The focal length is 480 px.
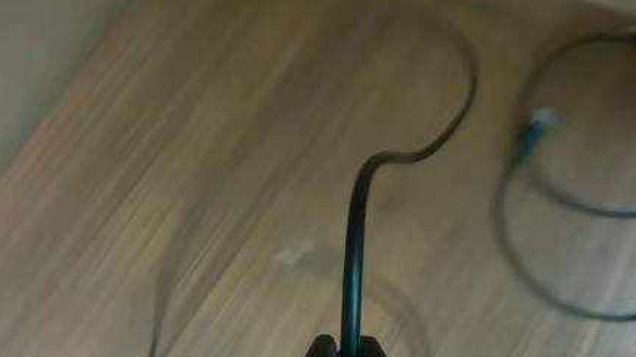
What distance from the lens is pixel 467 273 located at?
358mm

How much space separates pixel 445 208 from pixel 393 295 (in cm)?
8.0

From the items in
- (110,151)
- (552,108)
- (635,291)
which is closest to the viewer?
(635,291)

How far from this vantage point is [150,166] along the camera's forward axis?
446mm

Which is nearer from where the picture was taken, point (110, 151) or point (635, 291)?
point (635, 291)

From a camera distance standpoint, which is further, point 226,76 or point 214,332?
point 226,76

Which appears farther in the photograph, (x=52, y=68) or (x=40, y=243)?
(x=52, y=68)

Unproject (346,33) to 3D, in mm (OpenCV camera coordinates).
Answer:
(27, -136, 450)

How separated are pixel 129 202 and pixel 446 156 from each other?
0.280 metres

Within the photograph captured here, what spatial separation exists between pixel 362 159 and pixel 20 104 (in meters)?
0.332

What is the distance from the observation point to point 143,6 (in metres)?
0.510

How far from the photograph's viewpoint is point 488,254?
1.178 ft

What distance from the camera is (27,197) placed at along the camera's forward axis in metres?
0.462

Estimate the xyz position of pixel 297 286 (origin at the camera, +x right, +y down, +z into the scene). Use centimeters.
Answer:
(-1.6, 8.6, 38.3)

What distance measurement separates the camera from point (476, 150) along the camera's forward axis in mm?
387

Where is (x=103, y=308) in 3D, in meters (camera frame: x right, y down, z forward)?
(-0.179, 0.109, 0.411)

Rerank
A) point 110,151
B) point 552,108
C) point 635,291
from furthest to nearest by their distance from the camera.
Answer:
point 110,151
point 552,108
point 635,291

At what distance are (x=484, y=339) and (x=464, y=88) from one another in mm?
206

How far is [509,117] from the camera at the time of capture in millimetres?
390

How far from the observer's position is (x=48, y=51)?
0.474 metres

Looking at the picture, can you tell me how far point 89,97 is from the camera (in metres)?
0.485

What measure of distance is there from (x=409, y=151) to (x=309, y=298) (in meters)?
0.145

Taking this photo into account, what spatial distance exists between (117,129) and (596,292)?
0.432 metres
